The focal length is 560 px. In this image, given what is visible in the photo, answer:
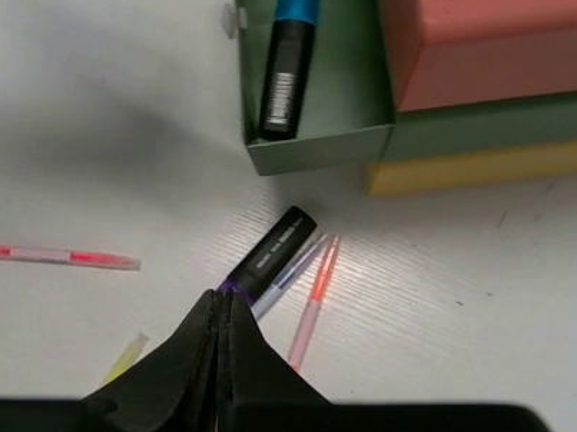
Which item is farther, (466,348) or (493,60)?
(466,348)

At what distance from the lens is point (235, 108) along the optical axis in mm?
446

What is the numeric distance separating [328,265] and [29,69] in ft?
0.98

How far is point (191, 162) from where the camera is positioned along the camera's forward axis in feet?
1.43

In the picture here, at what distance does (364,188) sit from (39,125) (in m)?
0.27

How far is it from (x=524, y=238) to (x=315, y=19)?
0.700 feet

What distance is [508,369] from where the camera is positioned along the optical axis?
0.39 meters

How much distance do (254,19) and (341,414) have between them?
36.8cm

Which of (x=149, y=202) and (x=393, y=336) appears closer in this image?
(x=393, y=336)

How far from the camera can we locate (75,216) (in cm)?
42.7

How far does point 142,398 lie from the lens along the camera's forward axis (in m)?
0.08

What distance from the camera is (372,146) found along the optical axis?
32.0 cm

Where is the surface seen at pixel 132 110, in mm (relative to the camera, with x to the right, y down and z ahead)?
(-126, -85, 448)

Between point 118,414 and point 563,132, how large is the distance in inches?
12.59

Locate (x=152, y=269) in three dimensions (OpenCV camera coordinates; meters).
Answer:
(-0.103, 0.041, 0.415)

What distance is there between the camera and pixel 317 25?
1.210 ft

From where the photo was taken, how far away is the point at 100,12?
472 mm

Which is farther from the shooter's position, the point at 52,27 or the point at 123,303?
the point at 52,27

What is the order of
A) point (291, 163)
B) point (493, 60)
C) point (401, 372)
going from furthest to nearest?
1. point (401, 372)
2. point (291, 163)
3. point (493, 60)

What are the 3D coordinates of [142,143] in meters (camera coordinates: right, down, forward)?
(-0.116, -0.057, 0.441)

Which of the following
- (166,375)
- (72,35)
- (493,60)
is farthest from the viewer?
(72,35)

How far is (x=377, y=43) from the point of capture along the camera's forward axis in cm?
36.6

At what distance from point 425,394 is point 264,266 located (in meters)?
0.14
